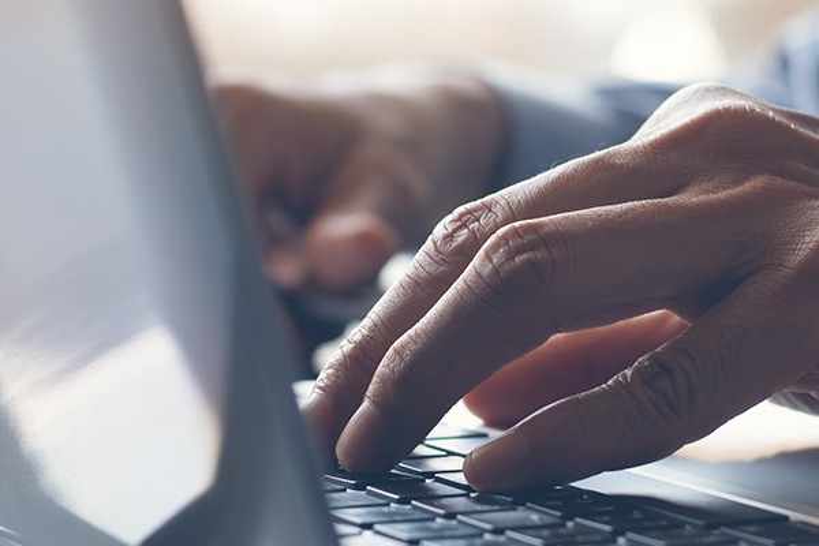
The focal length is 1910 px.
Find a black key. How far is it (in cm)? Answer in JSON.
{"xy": [509, 520], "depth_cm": 31.6}
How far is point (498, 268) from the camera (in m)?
0.35
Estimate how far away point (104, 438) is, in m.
0.29
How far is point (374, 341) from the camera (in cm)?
37.7
